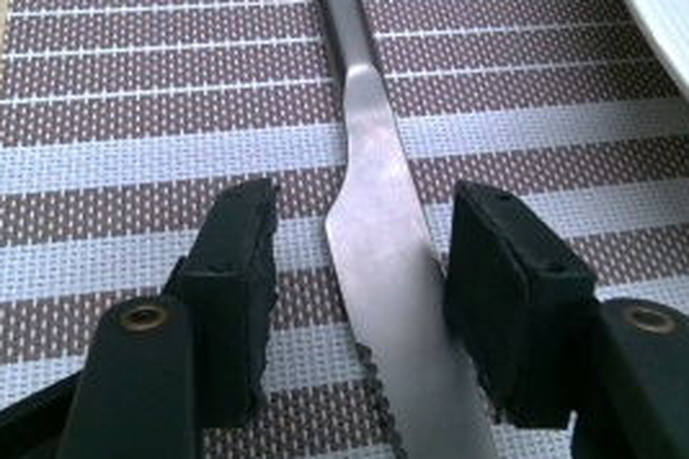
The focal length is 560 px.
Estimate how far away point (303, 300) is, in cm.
11.0
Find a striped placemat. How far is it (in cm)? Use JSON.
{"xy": [130, 86], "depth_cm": 12.8}
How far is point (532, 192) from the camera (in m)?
0.125
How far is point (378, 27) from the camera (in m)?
0.143
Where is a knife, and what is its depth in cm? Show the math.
Position in the image: (378, 212)
Edges: (327, 222), (416, 195)
Size in pixels = √((416 - 327)² + (222 - 195)²) = 93 px
Actual size ≈ 2.0 cm
Depth = focal length · actual size / size in pixels = 560 · 2.0 / 93 = 12.0 cm
